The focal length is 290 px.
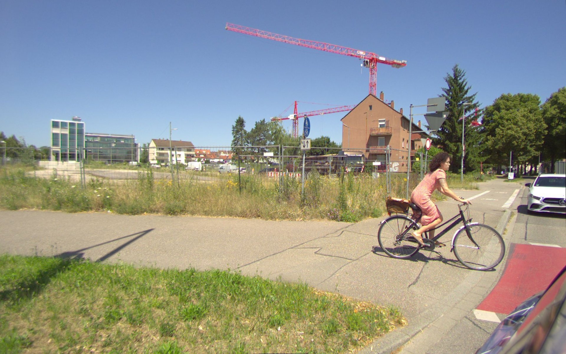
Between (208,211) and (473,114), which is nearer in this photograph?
(208,211)

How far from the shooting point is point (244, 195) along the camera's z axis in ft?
29.2

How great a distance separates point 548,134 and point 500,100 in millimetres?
15809

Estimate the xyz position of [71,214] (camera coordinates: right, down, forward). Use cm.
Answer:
(-584, 110, 821)

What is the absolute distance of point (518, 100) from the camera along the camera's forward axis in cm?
6300

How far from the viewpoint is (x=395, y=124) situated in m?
44.9

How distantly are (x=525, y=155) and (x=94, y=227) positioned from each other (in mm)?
67199

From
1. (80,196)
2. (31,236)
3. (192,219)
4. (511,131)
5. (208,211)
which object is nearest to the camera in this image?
(31,236)

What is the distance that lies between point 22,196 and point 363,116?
45.2 m

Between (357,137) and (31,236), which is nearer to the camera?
(31,236)

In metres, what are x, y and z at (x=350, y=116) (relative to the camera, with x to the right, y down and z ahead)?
(11.84, -9.27, 48.94)

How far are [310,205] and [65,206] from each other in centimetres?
731

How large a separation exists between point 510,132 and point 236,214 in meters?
63.7

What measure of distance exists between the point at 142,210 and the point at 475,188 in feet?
82.9

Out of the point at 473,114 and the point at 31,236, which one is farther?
the point at 473,114

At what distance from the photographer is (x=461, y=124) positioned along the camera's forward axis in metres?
49.2

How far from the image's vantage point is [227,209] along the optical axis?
26.5 feet

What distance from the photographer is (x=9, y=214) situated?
8092 millimetres

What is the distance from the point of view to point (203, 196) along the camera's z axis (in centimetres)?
836

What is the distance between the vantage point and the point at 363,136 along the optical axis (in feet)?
157

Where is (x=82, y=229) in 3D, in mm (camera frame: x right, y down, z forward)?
(-4283, 1183, 6387)

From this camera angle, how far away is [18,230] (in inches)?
250

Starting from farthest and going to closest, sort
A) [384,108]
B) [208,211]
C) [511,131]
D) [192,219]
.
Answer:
1. [511,131]
2. [384,108]
3. [208,211]
4. [192,219]
